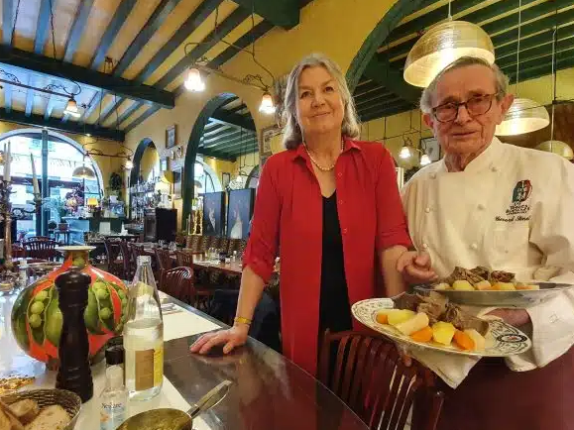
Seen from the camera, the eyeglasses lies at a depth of 0.965 meters.
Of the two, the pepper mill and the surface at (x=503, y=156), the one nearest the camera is the pepper mill.
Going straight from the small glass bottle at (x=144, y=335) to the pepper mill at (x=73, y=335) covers 0.120 meters.
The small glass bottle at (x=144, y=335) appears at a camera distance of 0.746 meters.
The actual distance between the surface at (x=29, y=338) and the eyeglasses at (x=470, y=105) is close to 1.091 meters.
